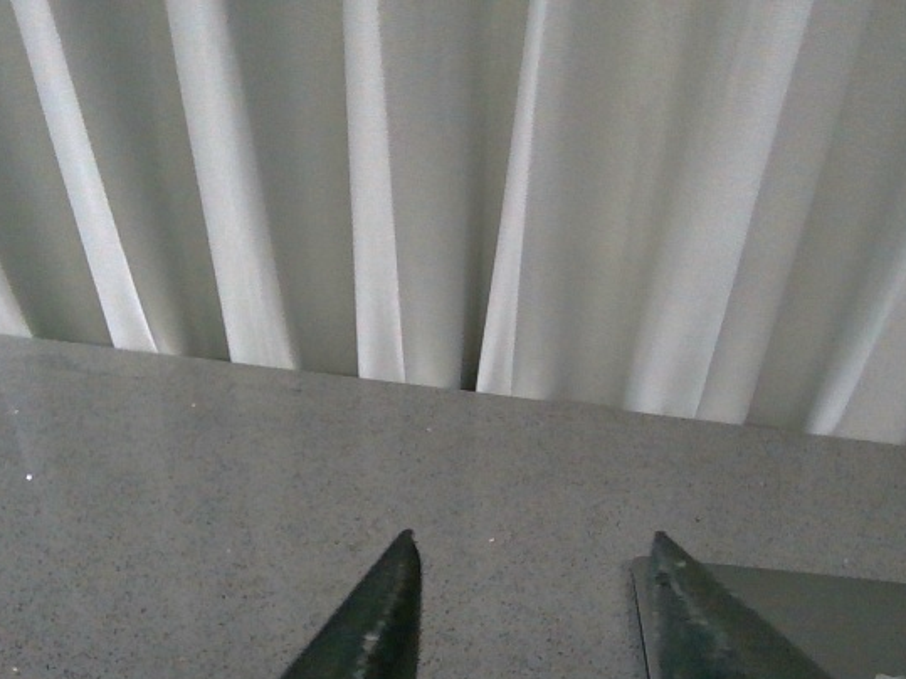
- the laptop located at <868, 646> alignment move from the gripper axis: right 0.255 meters, down 0.278 meters
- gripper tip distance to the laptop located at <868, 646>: 0.437 meters
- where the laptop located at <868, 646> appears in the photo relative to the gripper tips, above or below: below
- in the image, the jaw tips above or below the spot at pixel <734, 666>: above
